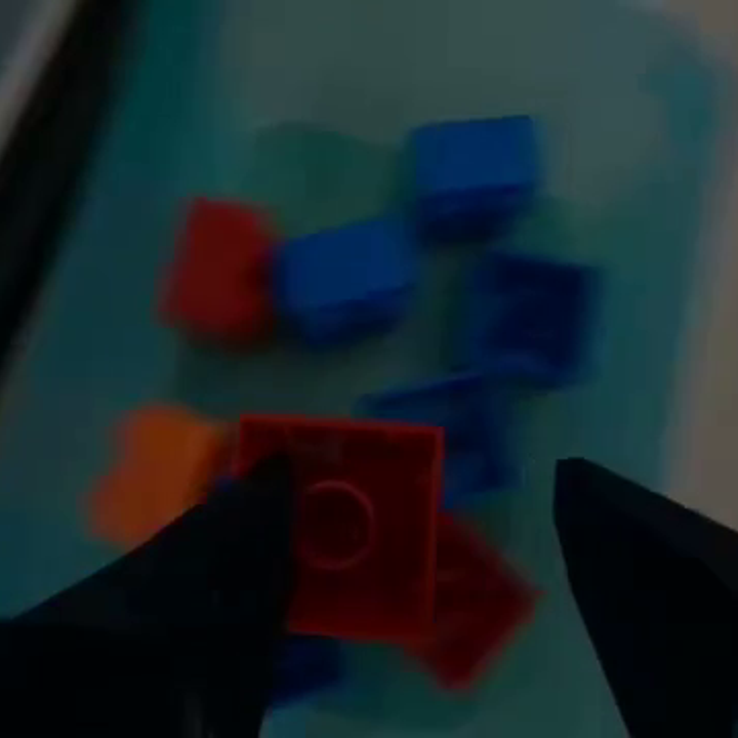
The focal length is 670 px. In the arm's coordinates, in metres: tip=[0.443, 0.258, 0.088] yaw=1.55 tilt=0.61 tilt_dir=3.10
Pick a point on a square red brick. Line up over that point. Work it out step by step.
Square red brick: pixel (337, 519)
Spot straight below the gripper: (437, 490)
Gap right in the image ~ -0.017 m
Gap up in the image ~ -0.004 m
Image right, in the arm's axes = (cos(yaw), sin(yaw)) = (cos(1.55), sin(1.55)) = (0.021, 1.000)
Image up, in the arm's axes = (-sin(yaw), cos(yaw)) = (-1.000, 0.021)
Move = gap right * image right + gap up * image up = -0.017 * (0.021, 1.000) + (-0.004) * (-1.000, 0.021) = (0.004, -0.017) m
Target = tip + move = (0.443, 0.258) + (0.004, -0.017) = (0.447, 0.241) m
Distance to move = sqrt(0.004**2 + (-0.017)**2) = 0.017 m
Lined up before the move (within 0.02 m)? 0.017 < 0.02, so yes
